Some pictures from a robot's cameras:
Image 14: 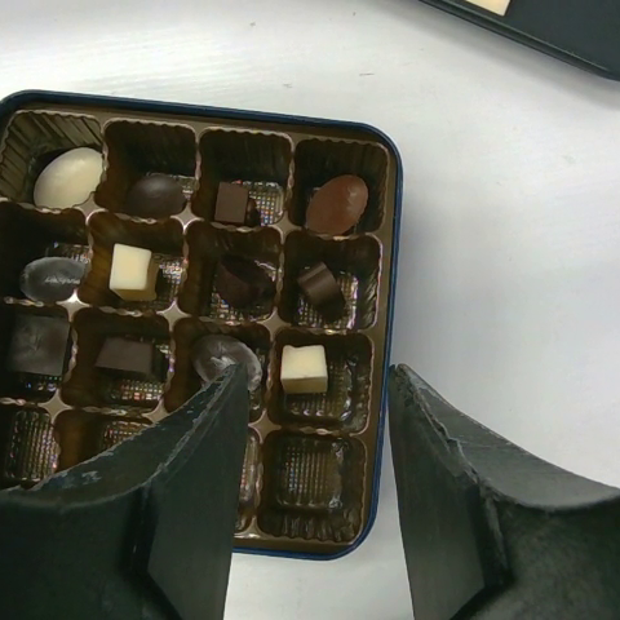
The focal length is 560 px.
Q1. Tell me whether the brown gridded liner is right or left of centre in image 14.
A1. left

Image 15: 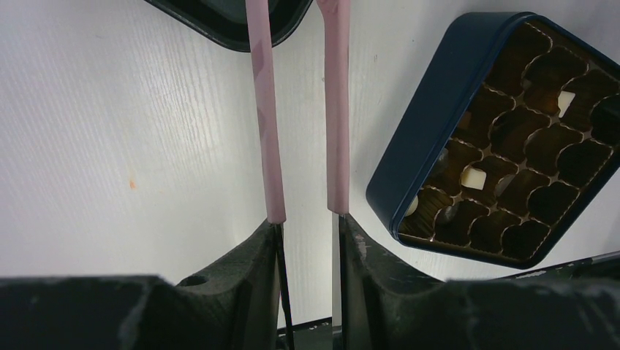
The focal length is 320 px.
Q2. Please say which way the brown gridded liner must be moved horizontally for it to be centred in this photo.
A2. left

